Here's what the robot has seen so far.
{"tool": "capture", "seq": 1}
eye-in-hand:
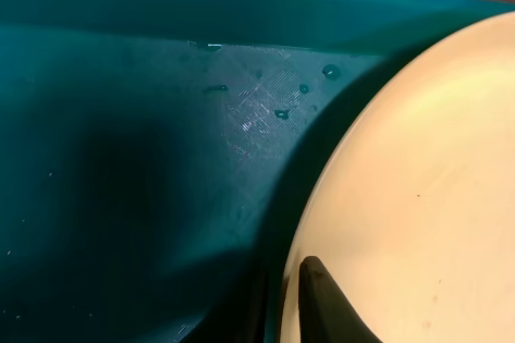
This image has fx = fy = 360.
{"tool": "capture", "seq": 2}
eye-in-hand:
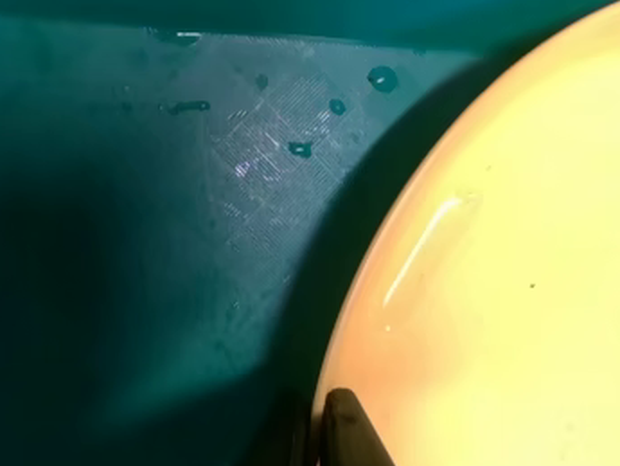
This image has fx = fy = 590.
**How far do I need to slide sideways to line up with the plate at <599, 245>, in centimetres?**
5.9 centimetres right

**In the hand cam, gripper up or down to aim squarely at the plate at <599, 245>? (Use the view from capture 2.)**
up

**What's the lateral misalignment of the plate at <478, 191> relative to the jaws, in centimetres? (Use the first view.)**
6.8 centimetres right

